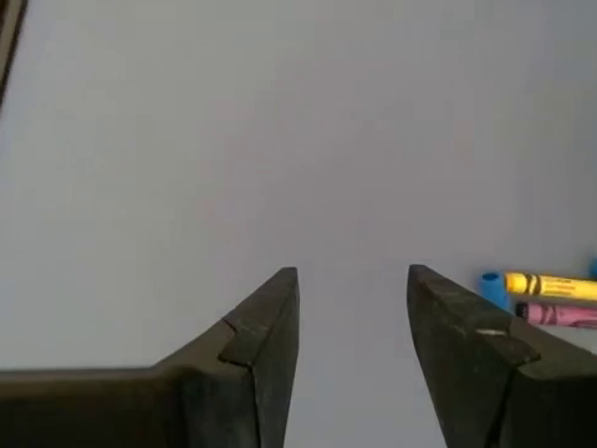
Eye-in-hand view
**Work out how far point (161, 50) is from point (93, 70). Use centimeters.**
3.8 centimeters

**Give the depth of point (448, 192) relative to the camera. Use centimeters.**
18.5 centimeters

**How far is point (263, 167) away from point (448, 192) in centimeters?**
8.8 centimeters

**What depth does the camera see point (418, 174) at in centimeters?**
18.7 centimeters

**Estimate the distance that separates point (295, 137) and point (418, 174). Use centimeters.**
6.1 centimeters

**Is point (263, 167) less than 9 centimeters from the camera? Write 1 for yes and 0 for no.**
0

